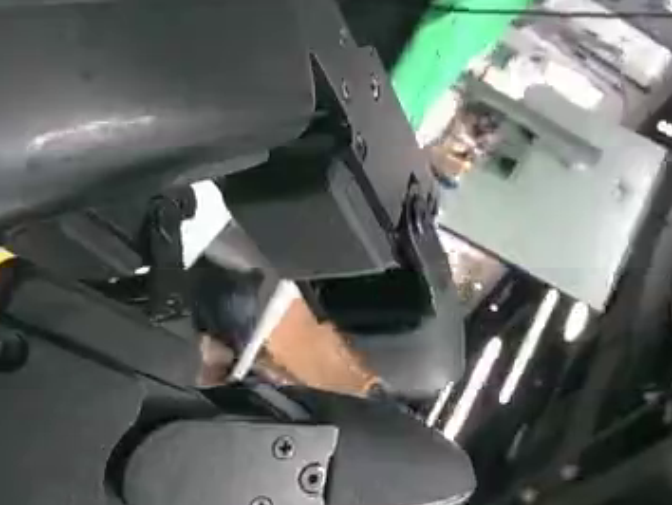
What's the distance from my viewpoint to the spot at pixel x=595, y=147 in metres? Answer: 1.49 metres
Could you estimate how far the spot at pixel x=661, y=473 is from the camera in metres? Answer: 3.36 metres
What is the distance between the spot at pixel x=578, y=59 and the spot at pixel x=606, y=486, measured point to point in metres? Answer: 2.84 metres
